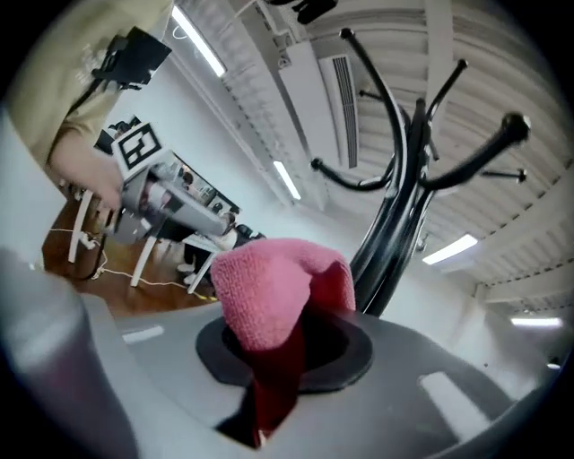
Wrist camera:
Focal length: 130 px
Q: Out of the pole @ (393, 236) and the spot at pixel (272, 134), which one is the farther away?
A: spot at pixel (272, 134)
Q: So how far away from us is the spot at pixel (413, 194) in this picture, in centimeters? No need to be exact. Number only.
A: 11
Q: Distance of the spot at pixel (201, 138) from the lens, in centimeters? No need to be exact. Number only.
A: 231
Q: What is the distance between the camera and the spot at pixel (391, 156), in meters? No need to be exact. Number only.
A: 1.41
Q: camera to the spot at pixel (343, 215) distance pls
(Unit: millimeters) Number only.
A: 3437
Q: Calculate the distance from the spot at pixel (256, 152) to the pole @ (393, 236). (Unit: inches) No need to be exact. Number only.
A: 128
